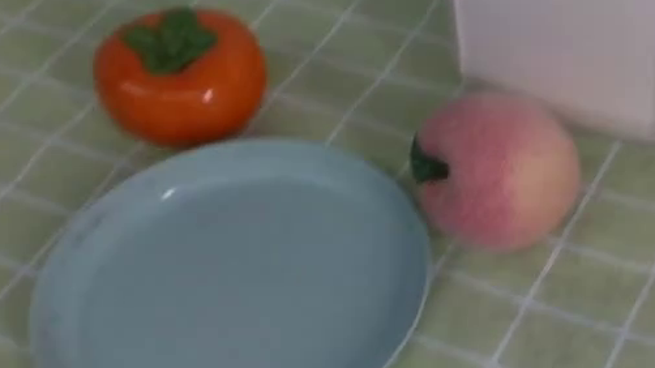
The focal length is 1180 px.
- Any idea how wide the persimmon is? (in centimetres) Reply in plain English.
- That'd be about 8.7 cm.
- Tell me how far into the scene the persimmon sits, measured from the camera. (in centimetres) Reply in plain English.
- Somewhere near 60.8 cm.
- Find the depth of the plate. (in centimetres) Reply in plain English.
- Depth: 57.5 cm.
